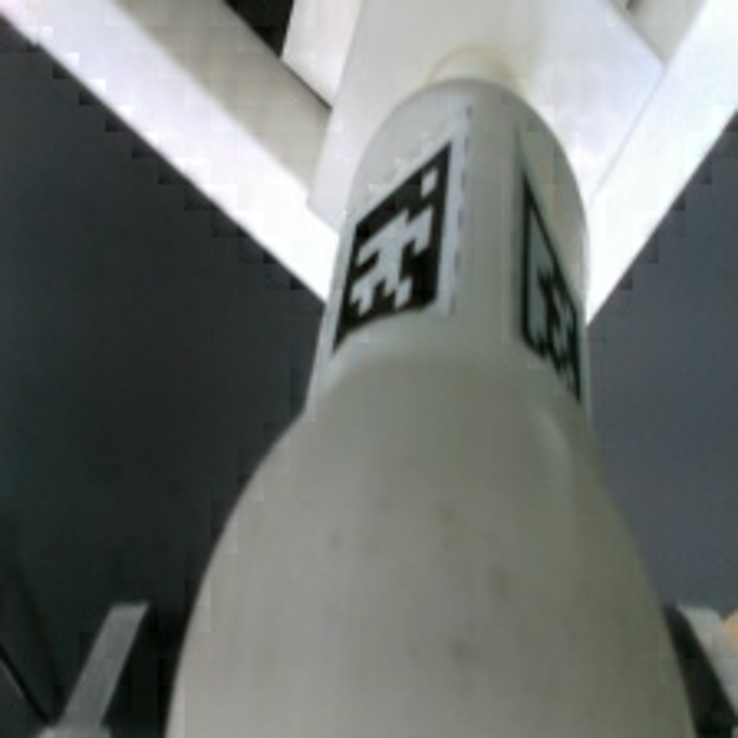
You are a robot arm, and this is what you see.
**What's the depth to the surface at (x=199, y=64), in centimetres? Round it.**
Approximately 16 centimetres.

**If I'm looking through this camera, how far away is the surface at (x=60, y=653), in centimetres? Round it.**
39 centimetres or so.

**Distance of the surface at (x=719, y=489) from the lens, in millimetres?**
Looks like 234 millimetres.

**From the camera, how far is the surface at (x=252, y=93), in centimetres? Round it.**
Its depth is about 17 centimetres.

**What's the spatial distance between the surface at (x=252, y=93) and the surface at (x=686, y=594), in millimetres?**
That's roughly 250 millimetres.

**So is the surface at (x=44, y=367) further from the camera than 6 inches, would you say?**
yes

